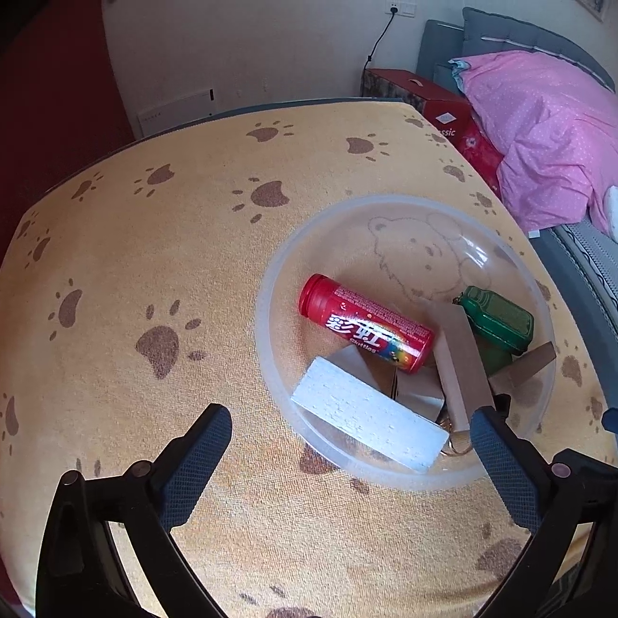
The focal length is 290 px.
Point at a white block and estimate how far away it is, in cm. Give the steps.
Position in the image: (331, 393)
Opposite edges: (356, 439), (383, 394)
Size in the image = sqrt((383 - 356)^2 + (439 - 394)^2) = 52 px
Real size ≈ 2.9 cm
Depth = focal length * real size / size in the image = 290 * 2.9 / 52 = 16.2 cm
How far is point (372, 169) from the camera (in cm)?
30.0
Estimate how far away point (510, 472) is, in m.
0.073
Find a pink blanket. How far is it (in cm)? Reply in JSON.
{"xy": [569, 140], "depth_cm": 65.4}
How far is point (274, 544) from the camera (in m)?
0.147
